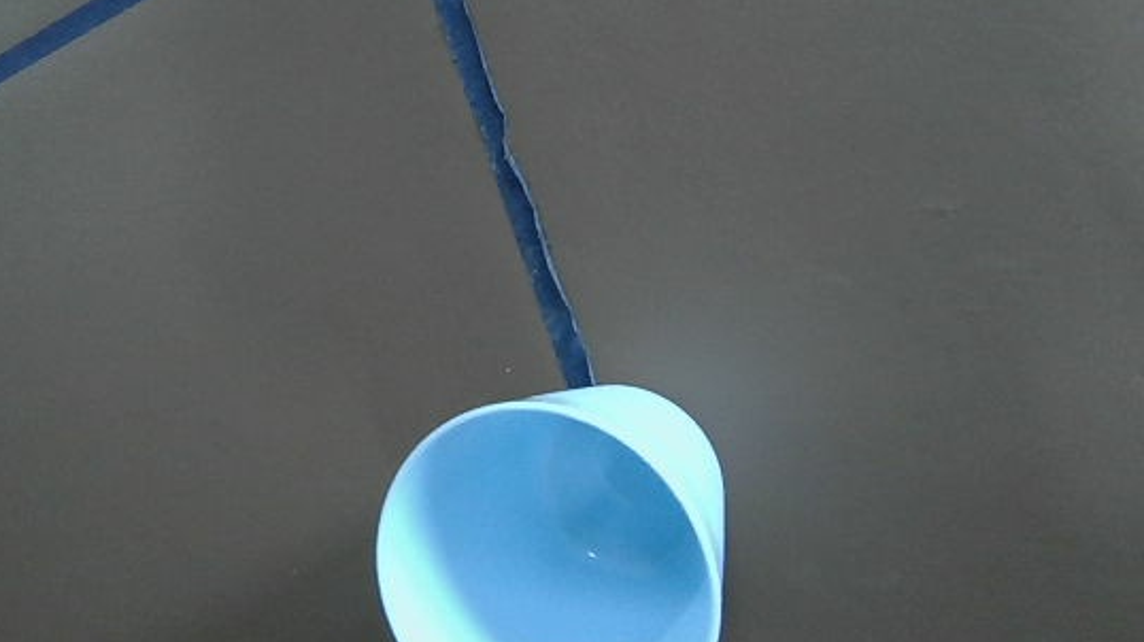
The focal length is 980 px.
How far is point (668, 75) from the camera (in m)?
0.276
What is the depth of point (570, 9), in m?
0.286
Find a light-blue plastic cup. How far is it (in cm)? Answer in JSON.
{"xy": [551, 521], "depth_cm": 27.7}
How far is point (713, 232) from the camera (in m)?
0.274
